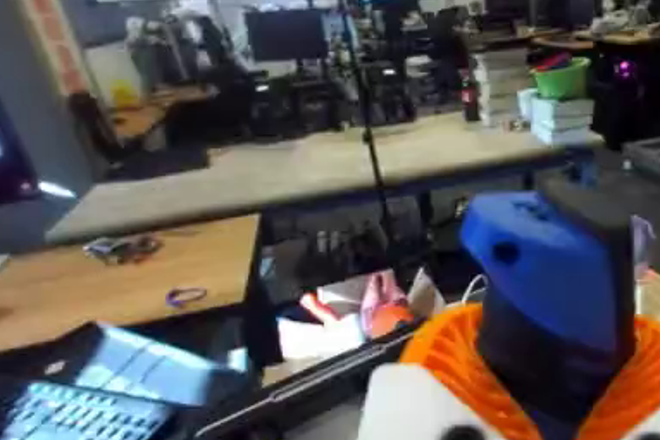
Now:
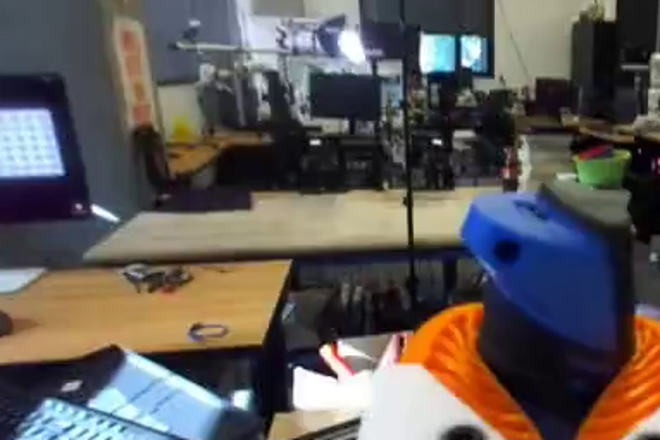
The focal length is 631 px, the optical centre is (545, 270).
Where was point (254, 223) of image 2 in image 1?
[214, 180]
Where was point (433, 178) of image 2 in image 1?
[392, 111]
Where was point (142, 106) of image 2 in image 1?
[71, 72]
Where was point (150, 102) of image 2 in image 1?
[80, 67]
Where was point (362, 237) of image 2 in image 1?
[328, 181]
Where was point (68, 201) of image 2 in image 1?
[12, 182]
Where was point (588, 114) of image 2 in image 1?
[543, 24]
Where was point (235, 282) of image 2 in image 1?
[204, 243]
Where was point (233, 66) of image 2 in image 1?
[161, 16]
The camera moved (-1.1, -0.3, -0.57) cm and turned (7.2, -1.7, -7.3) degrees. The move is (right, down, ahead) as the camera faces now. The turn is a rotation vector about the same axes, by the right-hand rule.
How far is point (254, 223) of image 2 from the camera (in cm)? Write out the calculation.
In image 1: (214, 180)
Lens distortion: small
Without the rotation = (214, 180) rotated by (-7.2, 1.7, 7.3) degrees = (250, 222)
Disparity in x = 250 - 254 = -4 px, too small to triangulate
Depth by eye: about 231.5 cm
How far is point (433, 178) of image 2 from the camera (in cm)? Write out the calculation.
In image 1: (392, 111)
Lens distortion: small
Without the rotation = (392, 111) rotated by (-7.2, 1.7, 7.3) degrees = (431, 177)
Disparity in x = 431 - 433 = -2 px, too small to triangulate
Depth by eye: about 350.9 cm
